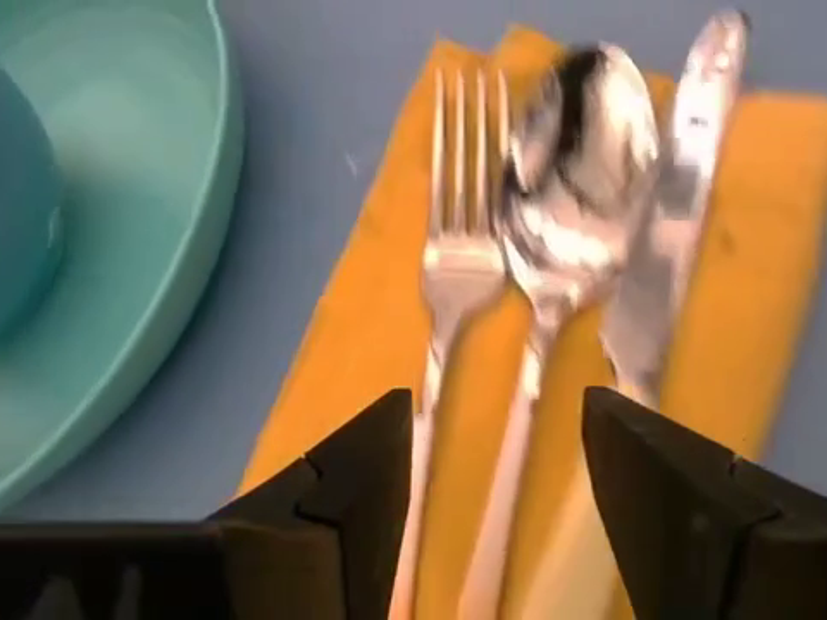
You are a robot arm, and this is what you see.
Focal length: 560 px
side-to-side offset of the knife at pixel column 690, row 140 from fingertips 5.2 cm to the right or so.
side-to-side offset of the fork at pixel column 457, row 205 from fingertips 0.6 cm to the left or so.
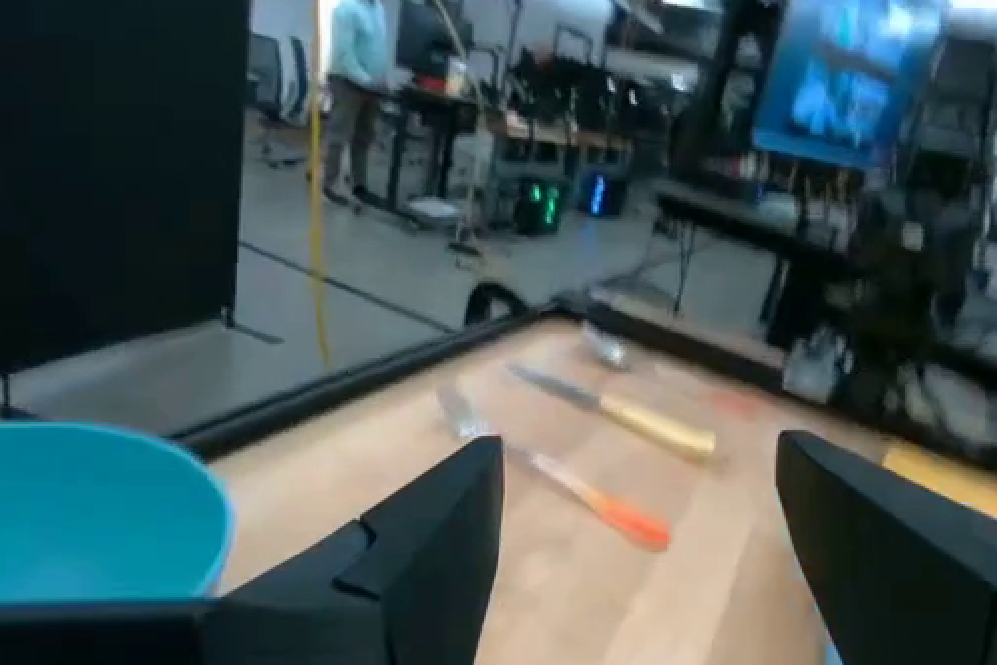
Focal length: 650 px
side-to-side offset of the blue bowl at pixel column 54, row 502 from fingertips 23.1 cm to the left or so.
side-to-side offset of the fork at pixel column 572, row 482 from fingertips 1.5 cm to the left or so.
